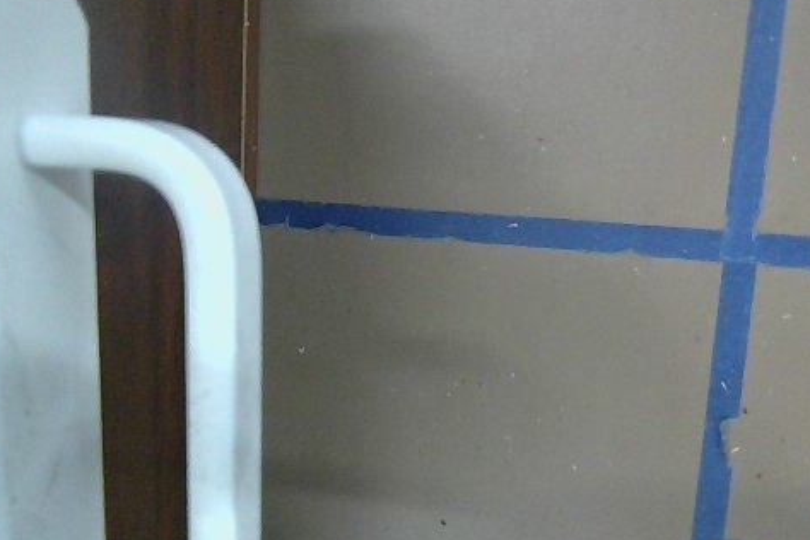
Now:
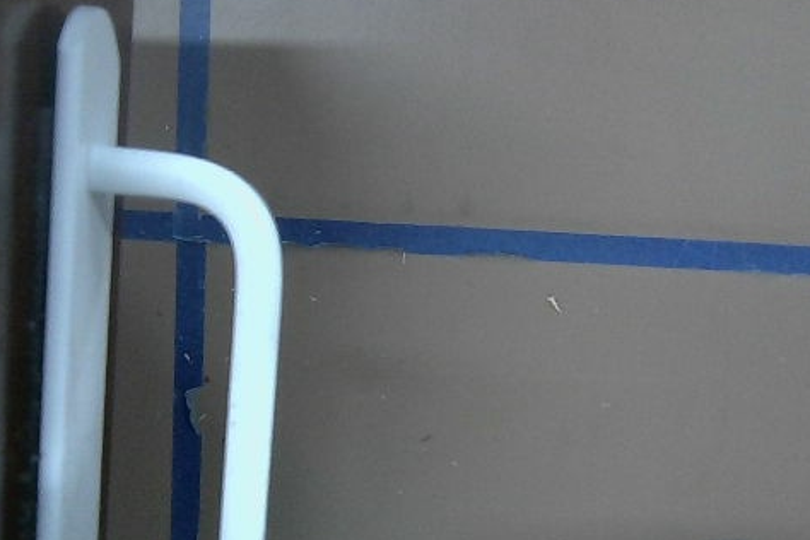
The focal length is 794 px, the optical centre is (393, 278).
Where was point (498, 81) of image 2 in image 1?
out of view
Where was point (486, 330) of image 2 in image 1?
out of view
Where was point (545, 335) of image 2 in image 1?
out of view
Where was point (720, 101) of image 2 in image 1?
out of view
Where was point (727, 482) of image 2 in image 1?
out of view
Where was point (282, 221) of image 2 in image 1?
out of view
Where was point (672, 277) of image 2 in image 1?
out of view
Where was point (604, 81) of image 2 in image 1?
out of view
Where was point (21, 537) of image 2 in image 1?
on the gripper
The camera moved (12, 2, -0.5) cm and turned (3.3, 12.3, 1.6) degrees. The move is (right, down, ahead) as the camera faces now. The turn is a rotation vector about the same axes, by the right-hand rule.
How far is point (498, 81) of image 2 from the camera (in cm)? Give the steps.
Same point in image 1: out of view, so can't triangulate
Estimated depth ≈ 25.7 cm
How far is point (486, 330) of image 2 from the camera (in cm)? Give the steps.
Same point in image 1: out of view, so can't triangulate
Estimated depth ≈ 26.5 cm
